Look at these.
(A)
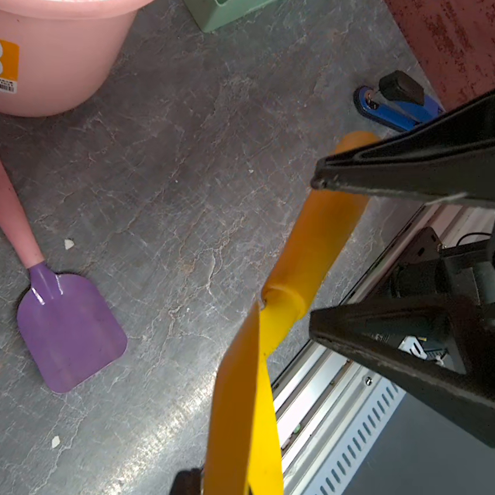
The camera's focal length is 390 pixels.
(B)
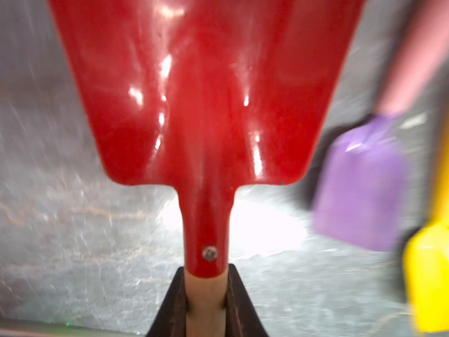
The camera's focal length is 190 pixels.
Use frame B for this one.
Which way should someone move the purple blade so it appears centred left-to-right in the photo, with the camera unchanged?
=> left
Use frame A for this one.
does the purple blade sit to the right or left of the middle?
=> left
